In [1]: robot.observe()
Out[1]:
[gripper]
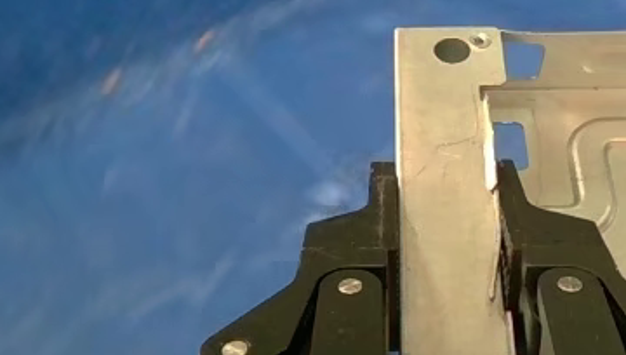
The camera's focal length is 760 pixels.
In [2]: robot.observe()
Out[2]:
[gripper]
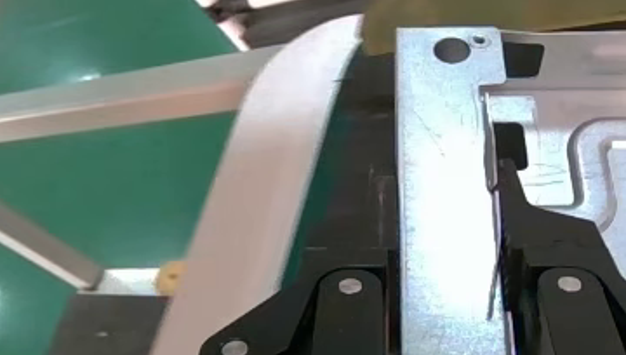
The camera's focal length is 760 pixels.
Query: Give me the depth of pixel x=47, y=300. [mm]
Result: 1114 mm
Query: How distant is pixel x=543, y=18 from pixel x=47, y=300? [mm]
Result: 994 mm
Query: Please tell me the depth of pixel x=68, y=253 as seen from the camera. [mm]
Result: 1041 mm
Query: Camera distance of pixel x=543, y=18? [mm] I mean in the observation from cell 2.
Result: 259 mm
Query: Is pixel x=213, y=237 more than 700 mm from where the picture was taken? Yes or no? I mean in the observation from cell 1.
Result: no
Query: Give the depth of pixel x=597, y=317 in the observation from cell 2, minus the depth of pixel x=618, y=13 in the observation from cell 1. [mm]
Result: -280 mm
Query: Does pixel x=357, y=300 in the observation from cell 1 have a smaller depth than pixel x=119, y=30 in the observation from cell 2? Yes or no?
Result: yes
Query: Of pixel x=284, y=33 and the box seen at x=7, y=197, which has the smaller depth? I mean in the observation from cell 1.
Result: the box seen at x=7, y=197
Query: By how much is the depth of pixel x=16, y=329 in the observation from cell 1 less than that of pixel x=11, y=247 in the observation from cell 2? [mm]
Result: 775 mm
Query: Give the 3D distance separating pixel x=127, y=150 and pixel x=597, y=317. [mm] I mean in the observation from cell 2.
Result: 1002 mm
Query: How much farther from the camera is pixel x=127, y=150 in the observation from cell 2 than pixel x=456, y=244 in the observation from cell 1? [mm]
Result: 916 mm
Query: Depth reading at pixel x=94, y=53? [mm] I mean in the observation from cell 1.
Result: 377 mm
